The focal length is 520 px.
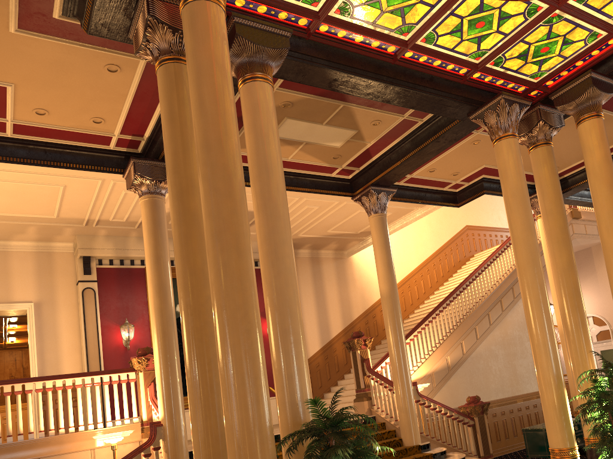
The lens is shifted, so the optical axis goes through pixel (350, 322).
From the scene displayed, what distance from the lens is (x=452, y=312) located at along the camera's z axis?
12.6 metres

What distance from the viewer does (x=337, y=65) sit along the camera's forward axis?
6.24 meters

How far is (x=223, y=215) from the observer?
3.90 meters

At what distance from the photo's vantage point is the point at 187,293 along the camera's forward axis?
178 inches

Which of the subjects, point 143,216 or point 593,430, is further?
point 143,216

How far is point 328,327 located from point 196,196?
416 inches

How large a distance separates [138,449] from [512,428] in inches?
362

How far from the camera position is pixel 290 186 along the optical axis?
9.60 meters

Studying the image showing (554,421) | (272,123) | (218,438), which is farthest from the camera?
(554,421)

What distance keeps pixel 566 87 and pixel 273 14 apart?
14.1 ft

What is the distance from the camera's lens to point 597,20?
254 inches

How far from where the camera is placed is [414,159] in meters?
9.09

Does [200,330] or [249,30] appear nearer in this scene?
[200,330]

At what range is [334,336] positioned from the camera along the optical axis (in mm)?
15162

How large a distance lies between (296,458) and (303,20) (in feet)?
15.3

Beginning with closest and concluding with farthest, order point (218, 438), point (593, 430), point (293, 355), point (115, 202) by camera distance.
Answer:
1. point (218, 438)
2. point (293, 355)
3. point (593, 430)
4. point (115, 202)

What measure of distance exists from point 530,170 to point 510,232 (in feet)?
15.0

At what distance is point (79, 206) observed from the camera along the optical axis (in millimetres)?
9905

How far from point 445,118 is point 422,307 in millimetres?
8931

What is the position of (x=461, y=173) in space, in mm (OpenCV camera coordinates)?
(2340, -3100, 10849)

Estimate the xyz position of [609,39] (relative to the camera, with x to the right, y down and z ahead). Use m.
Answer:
(3.39, -3.72, 6.84)

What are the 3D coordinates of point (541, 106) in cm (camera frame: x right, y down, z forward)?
(285, -322, 775)

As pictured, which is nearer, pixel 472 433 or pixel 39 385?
pixel 39 385
